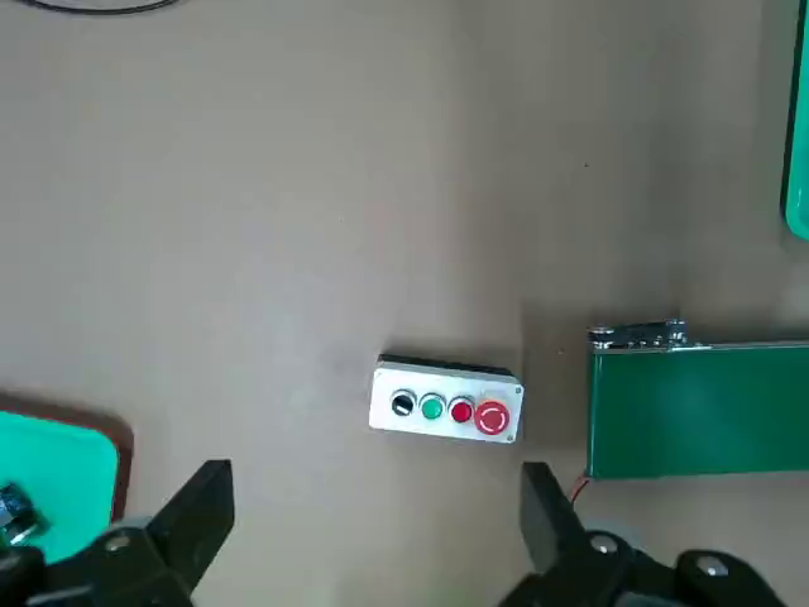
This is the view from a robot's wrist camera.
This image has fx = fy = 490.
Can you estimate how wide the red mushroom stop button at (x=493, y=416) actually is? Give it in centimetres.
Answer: 3.8 centimetres
